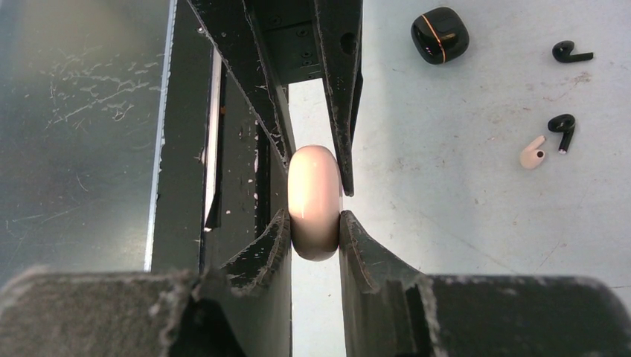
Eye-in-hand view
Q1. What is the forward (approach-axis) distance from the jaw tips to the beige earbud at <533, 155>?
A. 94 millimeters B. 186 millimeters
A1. A

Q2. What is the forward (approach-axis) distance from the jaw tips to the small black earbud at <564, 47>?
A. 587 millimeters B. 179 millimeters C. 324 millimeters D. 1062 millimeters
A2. B

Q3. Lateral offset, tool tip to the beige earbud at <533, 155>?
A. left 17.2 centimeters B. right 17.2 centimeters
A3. B

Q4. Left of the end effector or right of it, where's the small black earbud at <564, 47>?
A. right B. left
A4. A

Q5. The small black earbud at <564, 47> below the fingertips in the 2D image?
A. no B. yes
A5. A

